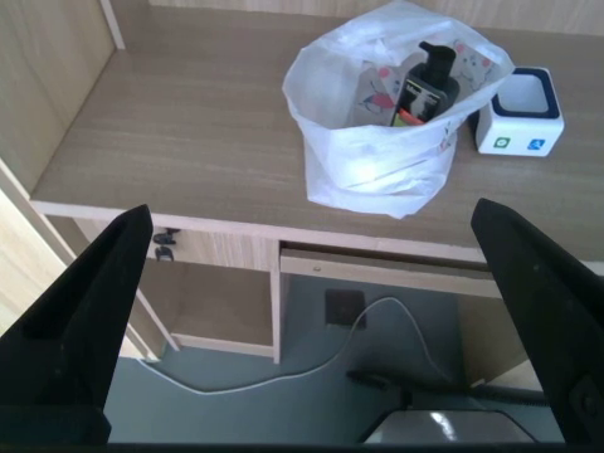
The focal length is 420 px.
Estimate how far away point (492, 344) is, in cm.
91.6
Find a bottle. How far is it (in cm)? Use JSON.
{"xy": [429, 92], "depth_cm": 48.6}
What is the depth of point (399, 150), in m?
0.43
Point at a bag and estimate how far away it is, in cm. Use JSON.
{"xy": [376, 164], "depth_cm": 43.3}
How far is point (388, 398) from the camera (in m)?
1.01
